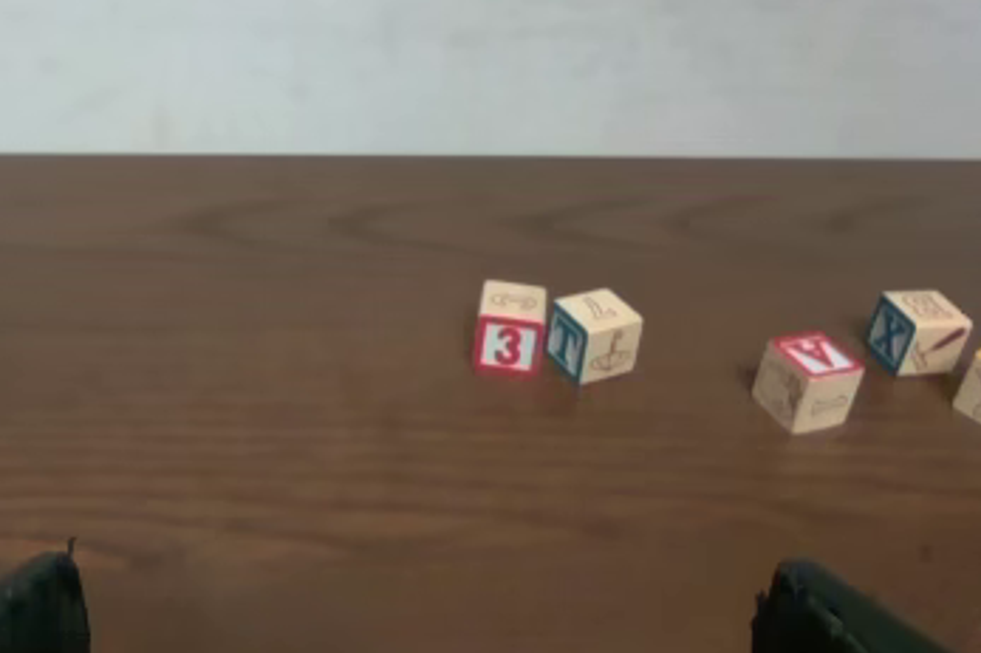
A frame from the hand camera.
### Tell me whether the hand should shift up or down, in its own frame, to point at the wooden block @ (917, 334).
down

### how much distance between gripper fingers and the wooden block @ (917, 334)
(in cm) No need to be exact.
40cm

